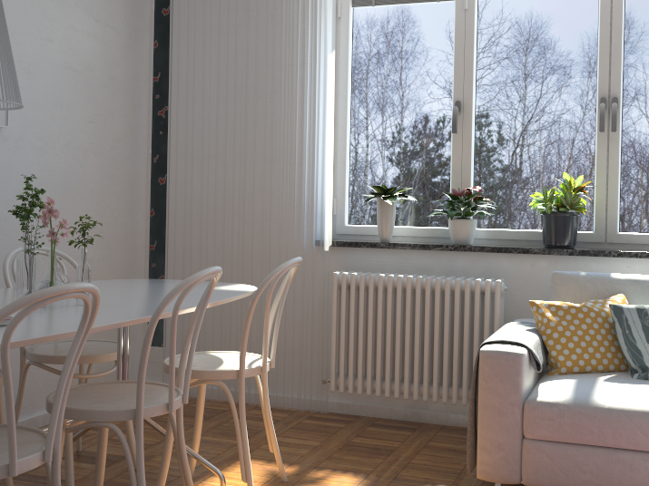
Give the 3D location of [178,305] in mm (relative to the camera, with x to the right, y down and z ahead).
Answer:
(-416, 177, 2319)

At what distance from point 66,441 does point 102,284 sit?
63 centimetres

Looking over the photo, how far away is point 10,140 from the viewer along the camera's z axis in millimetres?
3786

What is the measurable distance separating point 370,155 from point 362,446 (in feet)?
5.42

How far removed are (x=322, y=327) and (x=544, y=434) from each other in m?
1.67

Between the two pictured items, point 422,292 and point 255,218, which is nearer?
point 422,292

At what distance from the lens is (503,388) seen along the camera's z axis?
295cm

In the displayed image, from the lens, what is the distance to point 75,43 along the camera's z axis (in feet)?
13.7

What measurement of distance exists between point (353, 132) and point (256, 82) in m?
0.62

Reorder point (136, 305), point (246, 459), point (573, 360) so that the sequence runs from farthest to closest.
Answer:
point (573, 360)
point (246, 459)
point (136, 305)

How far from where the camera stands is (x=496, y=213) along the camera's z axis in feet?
14.2

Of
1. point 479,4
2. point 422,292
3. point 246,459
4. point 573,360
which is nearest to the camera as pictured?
point 246,459

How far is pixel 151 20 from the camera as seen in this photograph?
15.7 feet

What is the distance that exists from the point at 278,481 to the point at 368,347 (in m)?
1.02

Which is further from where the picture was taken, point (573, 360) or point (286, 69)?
point (286, 69)

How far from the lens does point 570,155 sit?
4171 millimetres

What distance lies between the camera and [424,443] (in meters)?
3.84

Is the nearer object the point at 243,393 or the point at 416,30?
the point at 243,393

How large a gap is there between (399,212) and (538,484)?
1.95 m

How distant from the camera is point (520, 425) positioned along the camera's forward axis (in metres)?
2.94

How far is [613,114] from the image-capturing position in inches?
156

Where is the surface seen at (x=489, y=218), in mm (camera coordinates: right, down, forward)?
(897, -136, 4336)

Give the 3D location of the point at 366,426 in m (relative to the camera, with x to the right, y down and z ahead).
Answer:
(0.21, 0.94, 4.13)
